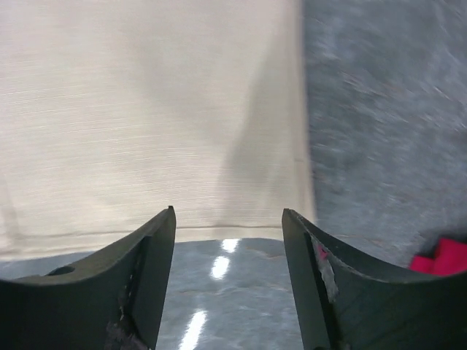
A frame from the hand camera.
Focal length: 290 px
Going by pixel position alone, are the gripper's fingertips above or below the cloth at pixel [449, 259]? The gripper's fingertips appear above the cloth at pixel [449, 259] in the picture.
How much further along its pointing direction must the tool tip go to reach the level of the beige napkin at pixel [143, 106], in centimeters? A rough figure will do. The beige napkin at pixel [143, 106]: 10 centimeters.
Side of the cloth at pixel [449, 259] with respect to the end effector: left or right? I'd say right.
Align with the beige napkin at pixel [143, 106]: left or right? Left, that's it.
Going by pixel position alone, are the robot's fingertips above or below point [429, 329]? The robot's fingertips appear above point [429, 329] in the picture.
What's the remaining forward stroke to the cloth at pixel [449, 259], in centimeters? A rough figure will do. That'd be 1 centimeter.
